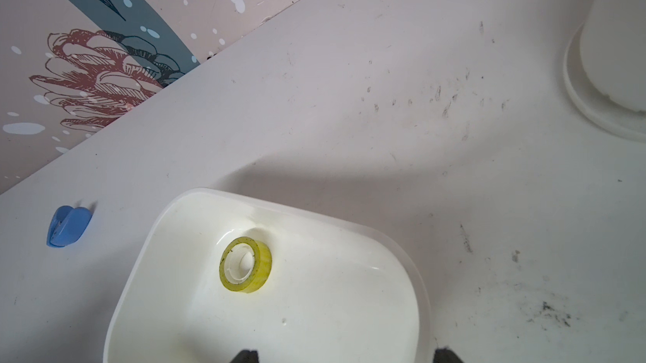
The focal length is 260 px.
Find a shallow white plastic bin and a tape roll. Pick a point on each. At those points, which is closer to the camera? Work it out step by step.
Shallow white plastic bin: pixel (335, 320), depth ≈ 21.5 cm
Tape roll: pixel (245, 267), depth ≈ 26.2 cm
Compare the depths: 21.5 < 26.2
Answer: shallow white plastic bin
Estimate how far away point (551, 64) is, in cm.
21.5
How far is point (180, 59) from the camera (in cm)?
44.8
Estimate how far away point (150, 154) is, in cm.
39.2
